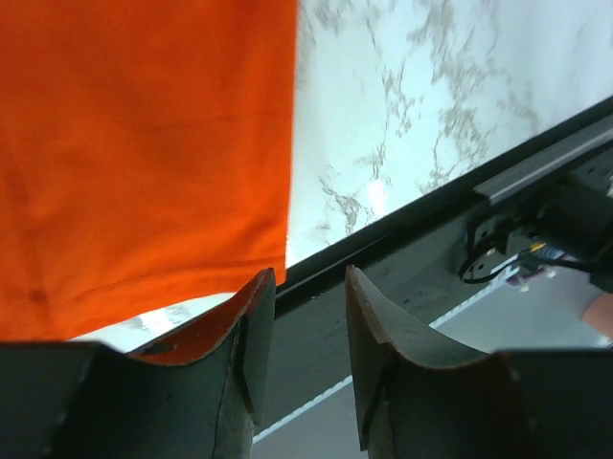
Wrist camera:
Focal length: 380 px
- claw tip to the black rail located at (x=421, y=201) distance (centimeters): 16.9
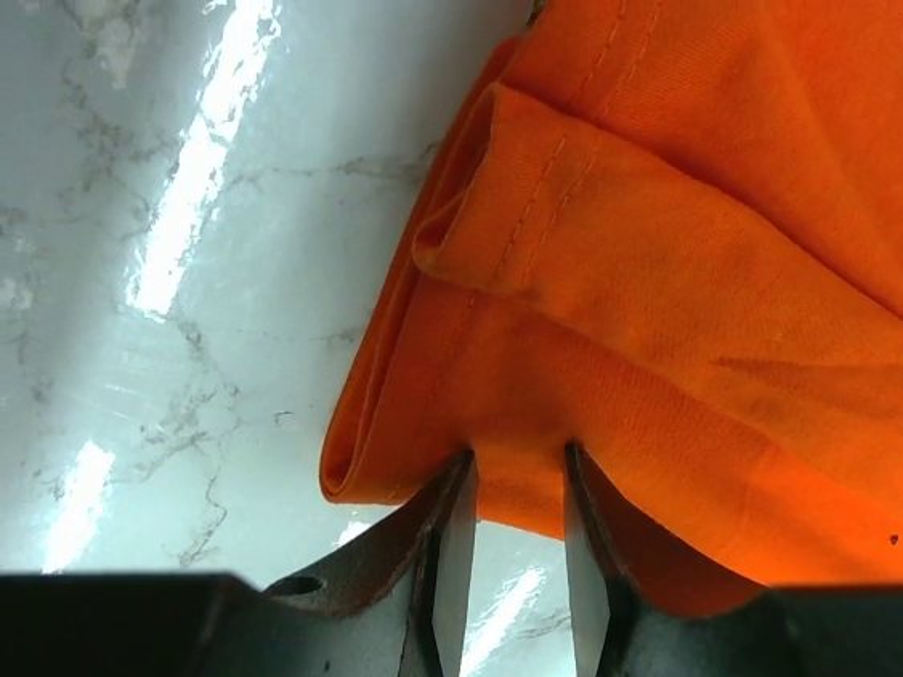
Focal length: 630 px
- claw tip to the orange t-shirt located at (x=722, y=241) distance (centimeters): 6.8
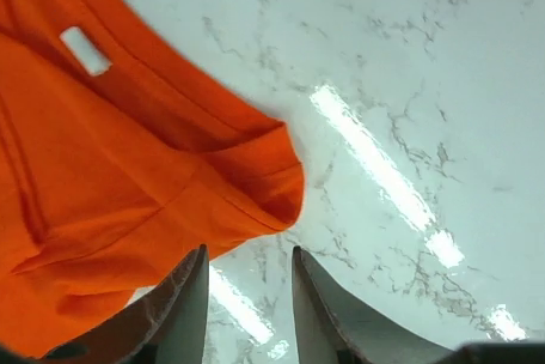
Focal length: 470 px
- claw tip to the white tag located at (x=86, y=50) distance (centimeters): 15.9
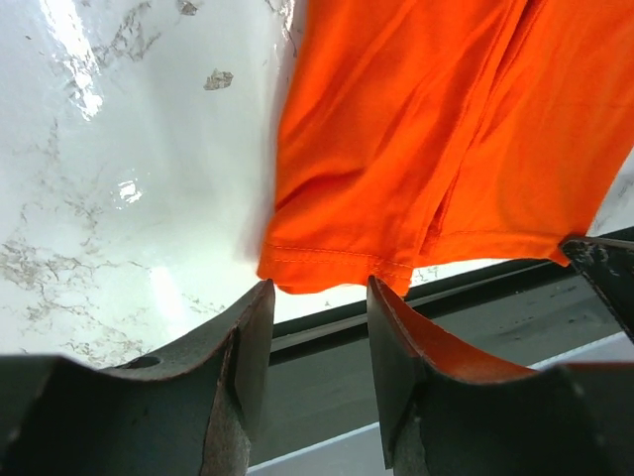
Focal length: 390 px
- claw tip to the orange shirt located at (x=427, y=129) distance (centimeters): 9.2
